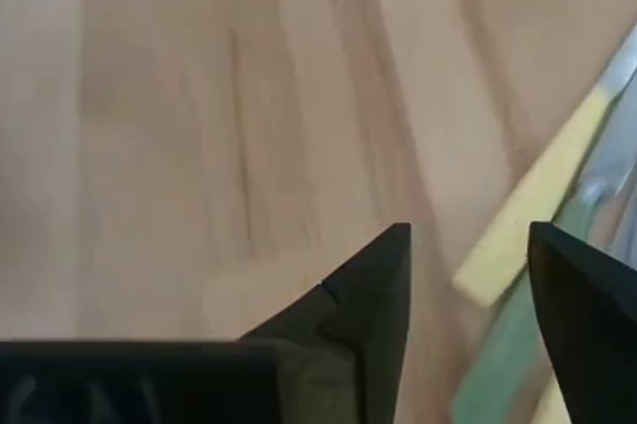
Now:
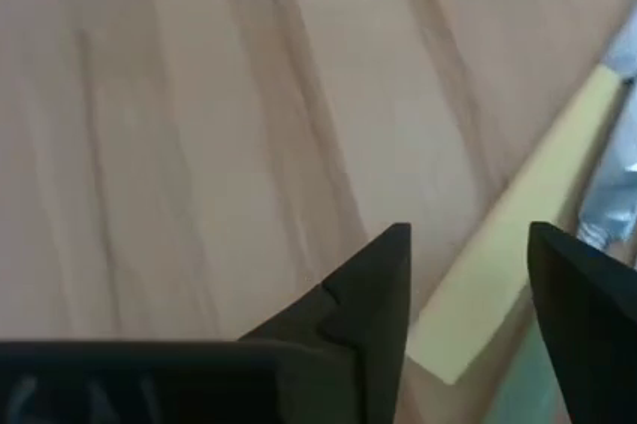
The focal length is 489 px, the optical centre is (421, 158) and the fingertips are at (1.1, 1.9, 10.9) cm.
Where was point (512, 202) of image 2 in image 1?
[530, 183]
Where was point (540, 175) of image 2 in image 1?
[550, 163]
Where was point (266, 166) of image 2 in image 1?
[358, 140]
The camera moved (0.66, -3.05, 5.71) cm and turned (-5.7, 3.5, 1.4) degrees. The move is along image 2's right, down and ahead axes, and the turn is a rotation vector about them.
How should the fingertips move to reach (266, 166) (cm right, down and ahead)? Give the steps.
In image 1: (358, 140)
Lens distortion: small
Without the rotation = (358, 140) rotated by (5.7, -3.5, -1.4) degrees = (326, 92)
Parallax in y = 92 - 166 = -74 px
Pixels from centre = 92 - 158 = -66 px
Depth = (focal length × move down - pixels from centre × move ahead) / parallax = (489 × (-3.05) - (-66) × 5.71) / (-74) = (-1491.45 - (-376.86)) / (-74) = -1114.59 / (-74) = 15.1 cm
Right of the camera = (x - centre x) × depth / focal length = (266 - 421) × 15.1 / 489 = -4.8 cm
Down from the camera = (y - centre y) × depth / focal length = (166 - 158) × 15.1 / 489 = 0.2 cm
Offset = (right, down, depth) - fingertips = (-4.8, 0.2, 15.1) - (1.1, 1.9, 10.9) = (-5.9, -1.7, 4.2) cm
Between the fingers? no
